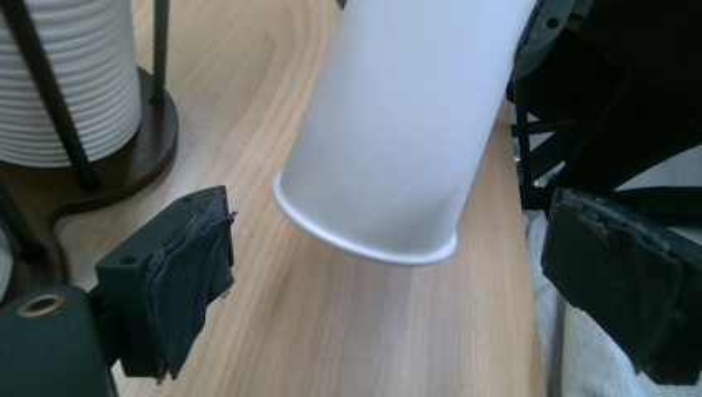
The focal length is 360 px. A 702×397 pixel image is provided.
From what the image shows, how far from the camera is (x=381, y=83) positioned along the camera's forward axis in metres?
0.10

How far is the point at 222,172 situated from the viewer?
214 millimetres

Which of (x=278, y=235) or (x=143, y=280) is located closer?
(x=143, y=280)

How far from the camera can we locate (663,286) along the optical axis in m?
0.06

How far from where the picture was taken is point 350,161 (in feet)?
0.34

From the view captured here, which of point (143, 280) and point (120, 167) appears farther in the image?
point (120, 167)

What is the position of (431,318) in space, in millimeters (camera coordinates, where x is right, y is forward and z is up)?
(49, 218, -73)

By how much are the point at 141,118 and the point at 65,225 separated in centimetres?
6.8

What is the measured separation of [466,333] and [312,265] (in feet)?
0.35

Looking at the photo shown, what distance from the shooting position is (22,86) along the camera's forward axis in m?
0.13

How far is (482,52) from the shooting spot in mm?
96

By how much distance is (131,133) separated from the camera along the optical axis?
18.9cm

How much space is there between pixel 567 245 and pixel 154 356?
92 millimetres

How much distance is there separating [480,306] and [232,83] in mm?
230

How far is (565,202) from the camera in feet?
0.28

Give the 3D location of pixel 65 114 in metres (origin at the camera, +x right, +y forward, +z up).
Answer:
(-0.105, 0.130, 0.031)

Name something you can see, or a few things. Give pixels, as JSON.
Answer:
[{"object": "dark wire holder", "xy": [125, 156]}]
